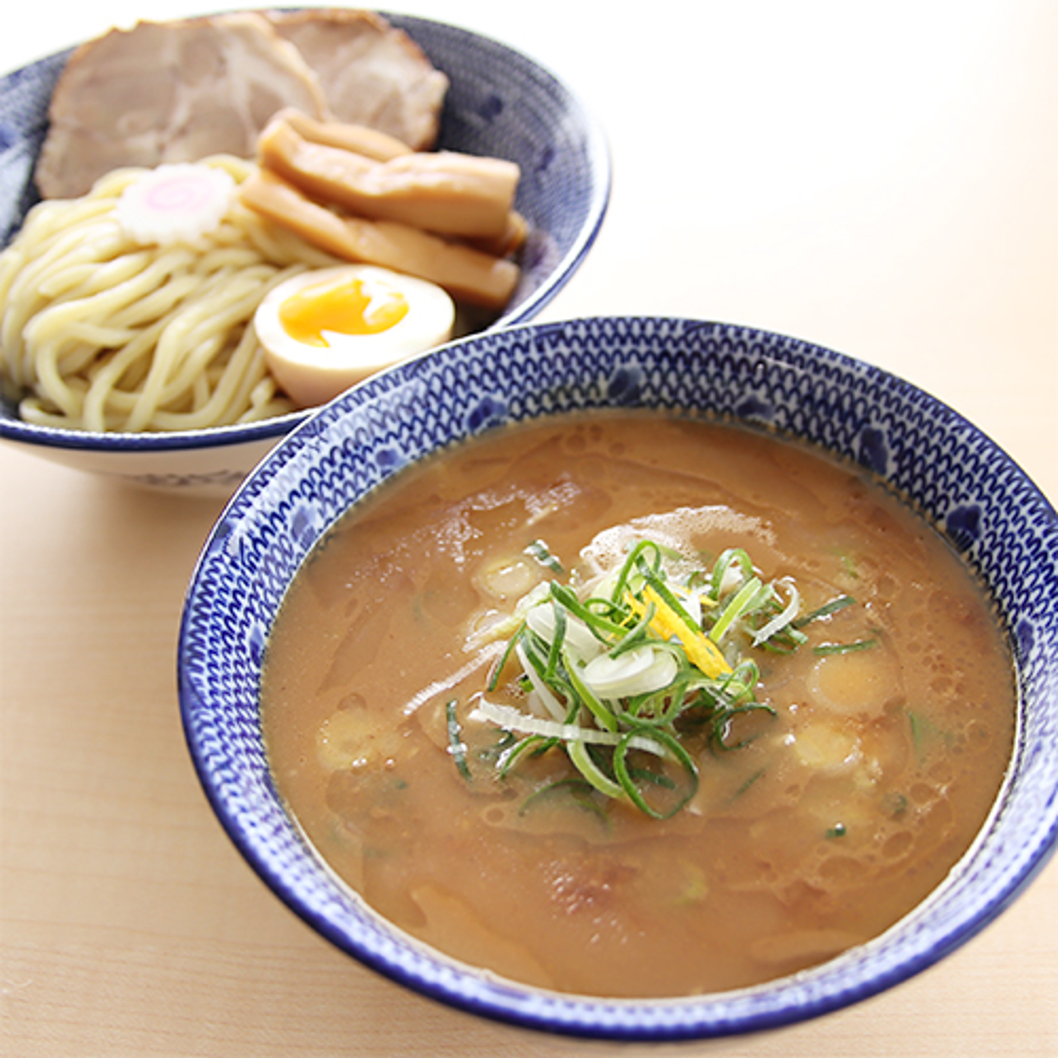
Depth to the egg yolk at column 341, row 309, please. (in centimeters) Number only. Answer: 44.8
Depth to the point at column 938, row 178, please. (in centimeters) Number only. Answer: 54.4
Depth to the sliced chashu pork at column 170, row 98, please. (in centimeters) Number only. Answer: 51.7
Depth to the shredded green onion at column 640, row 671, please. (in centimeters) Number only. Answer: 32.7
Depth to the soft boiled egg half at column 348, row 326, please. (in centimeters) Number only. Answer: 44.6
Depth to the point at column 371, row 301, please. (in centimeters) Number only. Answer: 45.0
